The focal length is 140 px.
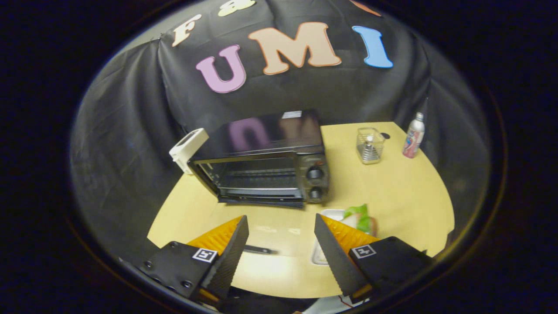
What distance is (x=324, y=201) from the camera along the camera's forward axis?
35.8 cm

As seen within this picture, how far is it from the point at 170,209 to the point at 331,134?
81.8cm

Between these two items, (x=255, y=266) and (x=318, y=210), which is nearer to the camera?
(x=255, y=266)

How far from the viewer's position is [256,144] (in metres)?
0.29

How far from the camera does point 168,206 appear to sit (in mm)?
461

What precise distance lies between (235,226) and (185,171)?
62.4 centimetres

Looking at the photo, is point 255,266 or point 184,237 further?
point 184,237

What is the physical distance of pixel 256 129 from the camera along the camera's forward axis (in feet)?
1.13

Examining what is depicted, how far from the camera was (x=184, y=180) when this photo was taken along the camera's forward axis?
0.58m

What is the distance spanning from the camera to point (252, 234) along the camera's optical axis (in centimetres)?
32.3

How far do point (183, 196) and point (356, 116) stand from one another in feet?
3.05

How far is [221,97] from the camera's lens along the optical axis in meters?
0.66

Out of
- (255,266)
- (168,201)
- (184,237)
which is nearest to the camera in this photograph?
(255,266)

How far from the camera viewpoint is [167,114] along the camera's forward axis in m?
0.69

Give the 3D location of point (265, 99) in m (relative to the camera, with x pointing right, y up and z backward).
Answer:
(-0.085, 0.363, -0.649)

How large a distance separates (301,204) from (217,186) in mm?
247

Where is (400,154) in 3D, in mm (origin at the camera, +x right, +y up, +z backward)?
(442, 35, -398)

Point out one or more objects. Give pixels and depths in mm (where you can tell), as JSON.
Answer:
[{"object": "food", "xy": [359, 218]}, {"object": "white box", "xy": [188, 149], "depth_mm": 527}, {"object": "slim bottle", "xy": [413, 136]}, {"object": "wire mesh basket", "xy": [369, 145]}, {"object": "toaster oven", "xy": [266, 161]}, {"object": "white tray", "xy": [319, 256], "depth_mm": 238}]
